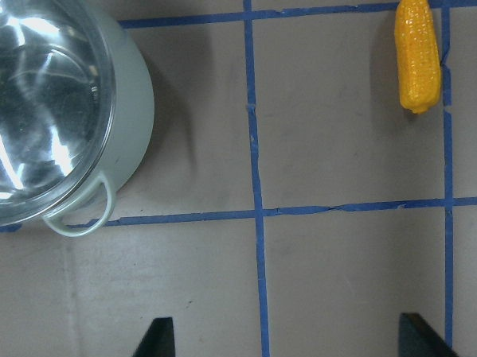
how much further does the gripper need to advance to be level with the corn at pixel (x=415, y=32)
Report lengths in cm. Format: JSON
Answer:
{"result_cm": 26}
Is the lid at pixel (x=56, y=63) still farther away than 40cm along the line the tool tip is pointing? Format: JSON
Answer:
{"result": false}
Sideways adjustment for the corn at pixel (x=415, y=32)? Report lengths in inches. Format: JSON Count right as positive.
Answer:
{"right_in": 6}
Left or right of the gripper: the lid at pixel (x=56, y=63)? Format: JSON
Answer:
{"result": "left"}
